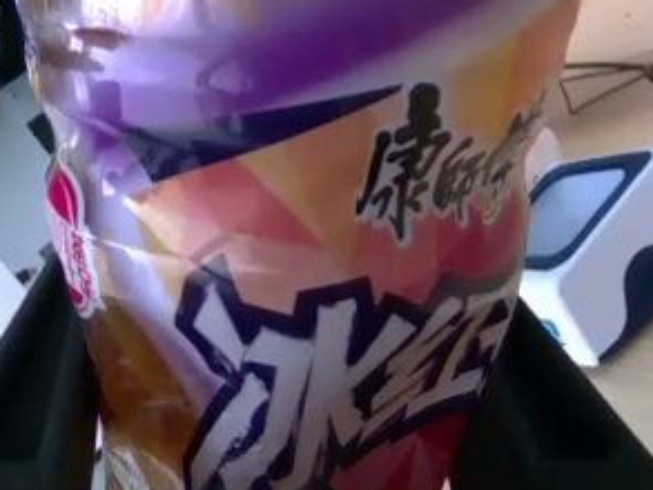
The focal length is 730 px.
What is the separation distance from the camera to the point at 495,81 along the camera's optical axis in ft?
0.241

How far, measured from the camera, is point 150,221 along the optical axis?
72mm

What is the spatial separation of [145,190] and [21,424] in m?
0.035

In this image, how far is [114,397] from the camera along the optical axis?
0.086 meters

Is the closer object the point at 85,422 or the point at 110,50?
the point at 110,50

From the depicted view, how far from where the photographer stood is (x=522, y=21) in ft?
0.236

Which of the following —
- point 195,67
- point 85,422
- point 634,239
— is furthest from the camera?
point 634,239

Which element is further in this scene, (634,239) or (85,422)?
(634,239)

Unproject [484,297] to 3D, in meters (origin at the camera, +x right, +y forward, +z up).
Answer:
(0.017, 0.086, -0.006)

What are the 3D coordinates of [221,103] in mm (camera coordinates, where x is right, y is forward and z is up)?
(-10, 66, 13)

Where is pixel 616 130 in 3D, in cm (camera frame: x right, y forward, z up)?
(24.0, 66.6, 9.7)

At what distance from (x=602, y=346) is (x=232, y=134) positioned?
0.376 metres

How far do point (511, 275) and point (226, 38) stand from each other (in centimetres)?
4.5

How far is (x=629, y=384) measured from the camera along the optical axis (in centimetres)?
38.4

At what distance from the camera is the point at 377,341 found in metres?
0.080

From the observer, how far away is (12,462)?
0.075 metres

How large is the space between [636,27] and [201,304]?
2.729ft

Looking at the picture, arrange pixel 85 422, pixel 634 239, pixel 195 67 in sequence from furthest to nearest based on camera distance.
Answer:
pixel 634 239 > pixel 85 422 > pixel 195 67

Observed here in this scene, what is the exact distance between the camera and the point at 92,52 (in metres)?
0.067

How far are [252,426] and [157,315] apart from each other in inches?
0.66

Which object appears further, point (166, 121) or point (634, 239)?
point (634, 239)

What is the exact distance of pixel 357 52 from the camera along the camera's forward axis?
0.066 meters
